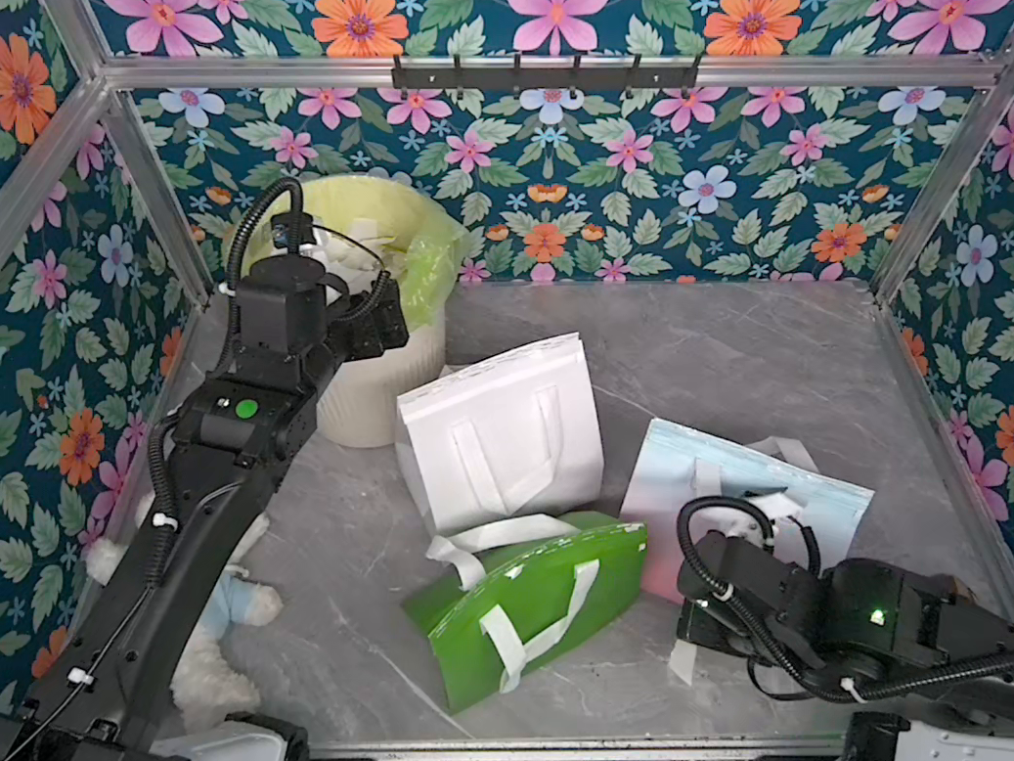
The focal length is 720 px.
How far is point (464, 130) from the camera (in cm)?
104.3
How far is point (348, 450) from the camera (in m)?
1.03
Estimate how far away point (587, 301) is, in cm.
122.1
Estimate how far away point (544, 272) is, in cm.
124.5
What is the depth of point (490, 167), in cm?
109.1
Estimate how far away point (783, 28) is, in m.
0.92
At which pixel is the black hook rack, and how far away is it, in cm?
(457, 78), 93.5 cm
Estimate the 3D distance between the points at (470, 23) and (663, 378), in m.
0.58
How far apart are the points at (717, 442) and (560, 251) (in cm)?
53.8
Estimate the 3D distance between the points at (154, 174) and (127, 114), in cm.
10.0
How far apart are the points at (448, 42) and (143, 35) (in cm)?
39.3
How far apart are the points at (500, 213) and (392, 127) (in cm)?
22.2
